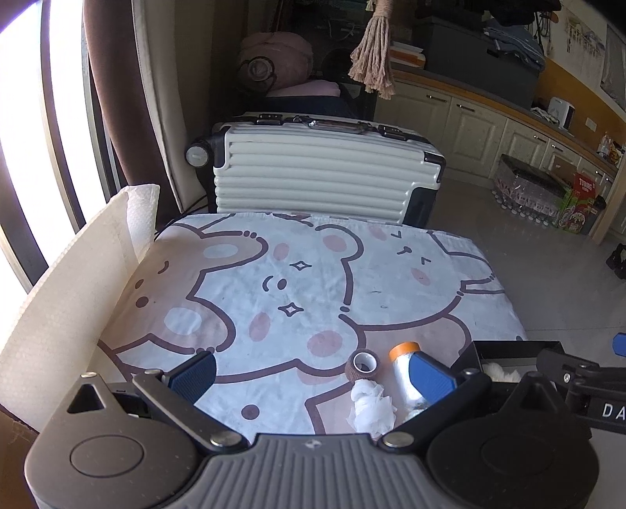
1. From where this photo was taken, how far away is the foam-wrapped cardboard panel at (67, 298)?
The foam-wrapped cardboard panel at (67, 298) sits about 29 cm away.
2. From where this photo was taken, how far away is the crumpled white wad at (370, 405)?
The crumpled white wad at (370, 405) sits about 29 cm away.
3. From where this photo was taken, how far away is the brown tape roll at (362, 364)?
The brown tape roll at (362, 364) sits about 37 cm away.
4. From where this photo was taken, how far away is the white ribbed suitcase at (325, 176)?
The white ribbed suitcase at (325, 176) sits about 56 cm away.
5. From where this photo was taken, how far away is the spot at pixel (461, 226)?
The spot at pixel (461, 226) sits about 104 cm away.
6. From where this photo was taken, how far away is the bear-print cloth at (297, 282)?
The bear-print cloth at (297, 282) sits about 48 cm away.
